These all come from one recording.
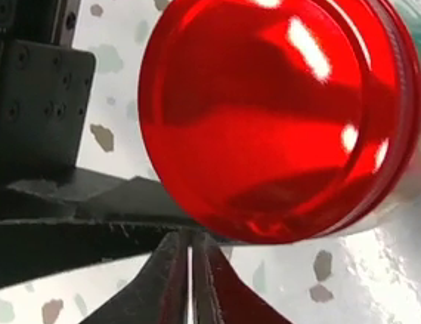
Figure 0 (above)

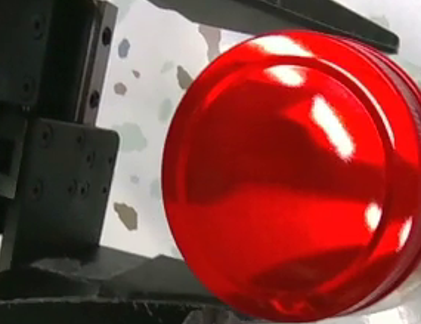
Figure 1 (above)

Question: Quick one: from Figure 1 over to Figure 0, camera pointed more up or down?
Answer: Down

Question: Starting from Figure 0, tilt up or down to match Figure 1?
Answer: Up

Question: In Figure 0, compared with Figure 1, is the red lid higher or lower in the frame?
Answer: Higher

